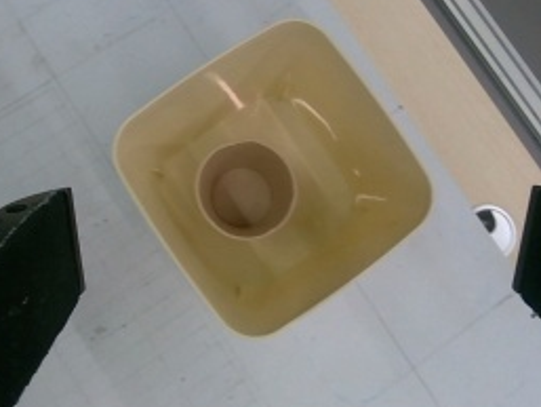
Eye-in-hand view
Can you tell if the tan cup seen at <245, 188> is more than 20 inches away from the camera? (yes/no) No
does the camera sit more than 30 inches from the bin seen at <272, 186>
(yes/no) No
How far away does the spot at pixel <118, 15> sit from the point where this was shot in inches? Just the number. 16.2
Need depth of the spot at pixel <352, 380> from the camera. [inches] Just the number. 16.3
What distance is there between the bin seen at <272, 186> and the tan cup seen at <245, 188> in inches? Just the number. 1.0
